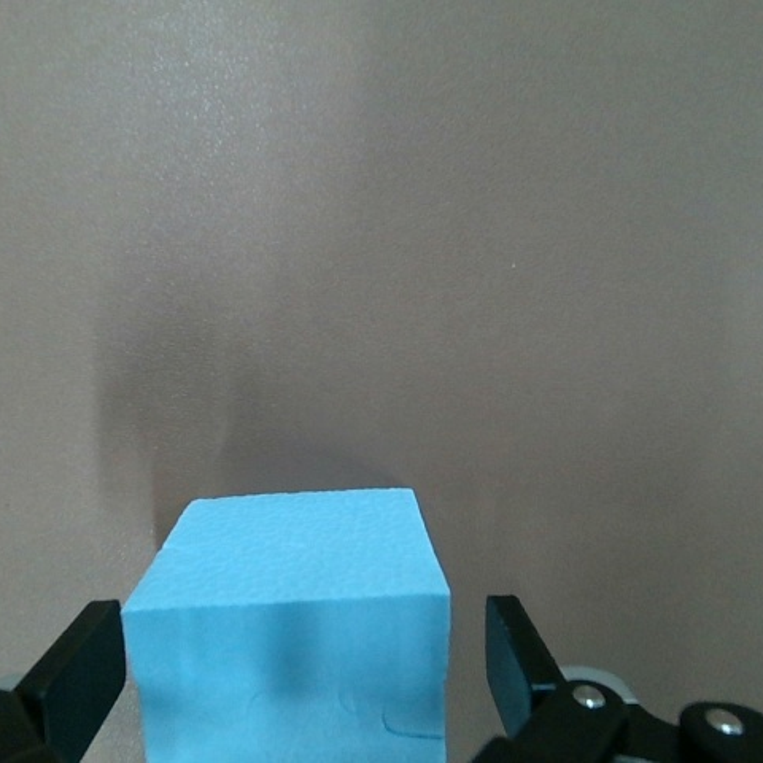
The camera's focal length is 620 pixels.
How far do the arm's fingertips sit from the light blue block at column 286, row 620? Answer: The light blue block at column 286, row 620 is located 5.5 cm from the end effector's fingertips.
